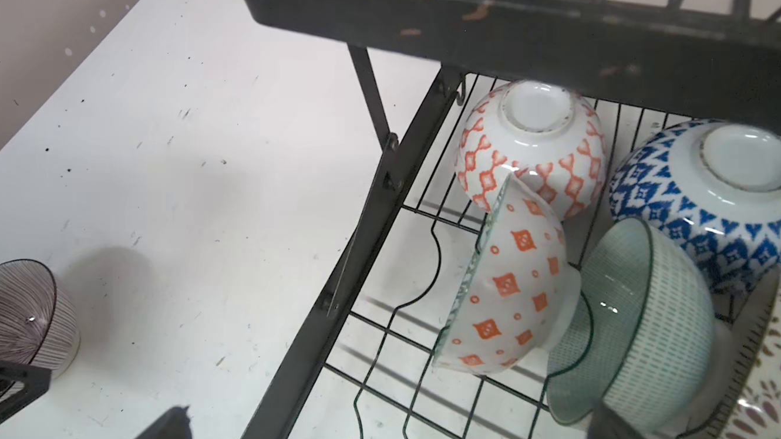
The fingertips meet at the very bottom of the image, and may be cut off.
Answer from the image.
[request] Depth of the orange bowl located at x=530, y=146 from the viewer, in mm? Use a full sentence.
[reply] From where the picture was taken, the orange bowl located at x=530, y=146 is about 262 millimeters away.
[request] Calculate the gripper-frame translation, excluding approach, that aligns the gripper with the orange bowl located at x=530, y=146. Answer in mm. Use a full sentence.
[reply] The gripper is lined up with the orange bowl located at x=530, y=146 once it moves 92 millimeters to the right and 1 millimeter up.
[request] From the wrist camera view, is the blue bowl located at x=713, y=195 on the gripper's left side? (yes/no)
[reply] No.
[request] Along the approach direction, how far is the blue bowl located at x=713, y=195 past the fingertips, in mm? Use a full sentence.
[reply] Depth-wise, along the approach, the blue bowl located at x=713, y=195 lies in front of the fingers by 143 millimeters.
